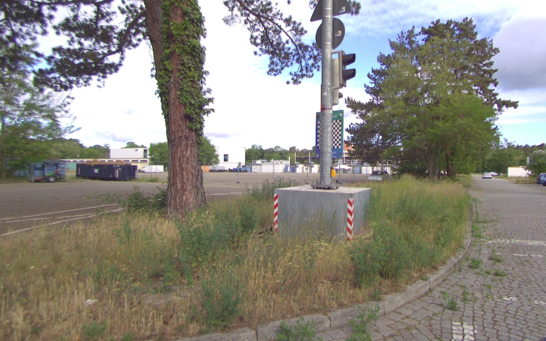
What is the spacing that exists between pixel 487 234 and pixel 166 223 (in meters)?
7.78

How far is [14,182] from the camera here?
79.5ft

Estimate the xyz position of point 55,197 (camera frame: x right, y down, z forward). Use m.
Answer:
(-8.90, 1.06, 14.26)

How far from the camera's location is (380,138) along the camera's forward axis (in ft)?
149

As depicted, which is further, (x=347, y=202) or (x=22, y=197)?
(x=22, y=197)

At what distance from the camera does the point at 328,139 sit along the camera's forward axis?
6.17 m

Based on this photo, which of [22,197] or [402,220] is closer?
[402,220]

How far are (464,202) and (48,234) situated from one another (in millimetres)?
14746

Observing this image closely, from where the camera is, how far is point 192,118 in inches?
284

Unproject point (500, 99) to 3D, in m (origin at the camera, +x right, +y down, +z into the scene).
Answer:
(26.78, -8.06, 39.37)

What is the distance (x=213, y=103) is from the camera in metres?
7.77

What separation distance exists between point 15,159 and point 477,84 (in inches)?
1938

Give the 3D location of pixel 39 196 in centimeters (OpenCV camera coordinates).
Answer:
(-972, 105, 1450)

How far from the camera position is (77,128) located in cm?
2500

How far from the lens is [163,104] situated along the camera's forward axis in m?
7.33

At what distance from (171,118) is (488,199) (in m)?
18.6

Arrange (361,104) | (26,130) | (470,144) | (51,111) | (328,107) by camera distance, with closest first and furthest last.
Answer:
(328,107) < (26,130) < (51,111) < (470,144) < (361,104)

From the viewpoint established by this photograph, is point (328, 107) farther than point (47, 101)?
No

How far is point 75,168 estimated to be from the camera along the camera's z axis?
3638cm

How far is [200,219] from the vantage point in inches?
270

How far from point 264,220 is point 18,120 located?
24427 millimetres

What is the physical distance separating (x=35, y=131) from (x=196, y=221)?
22659 millimetres

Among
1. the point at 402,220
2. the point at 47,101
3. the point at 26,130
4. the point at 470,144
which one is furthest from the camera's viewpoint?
the point at 470,144
